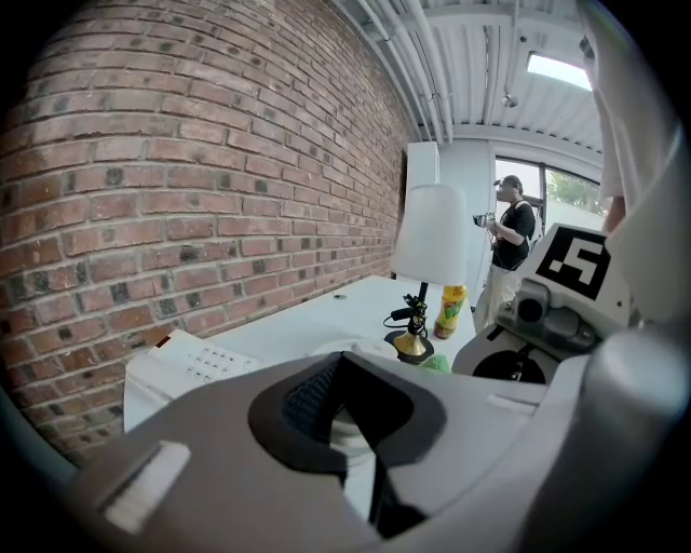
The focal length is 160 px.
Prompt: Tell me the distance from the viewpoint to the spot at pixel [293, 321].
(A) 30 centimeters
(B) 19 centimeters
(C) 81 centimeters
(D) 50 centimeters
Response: (D)

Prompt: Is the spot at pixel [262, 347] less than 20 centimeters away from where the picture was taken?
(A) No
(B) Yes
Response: (A)

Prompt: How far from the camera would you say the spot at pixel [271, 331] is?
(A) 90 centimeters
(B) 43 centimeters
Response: (B)

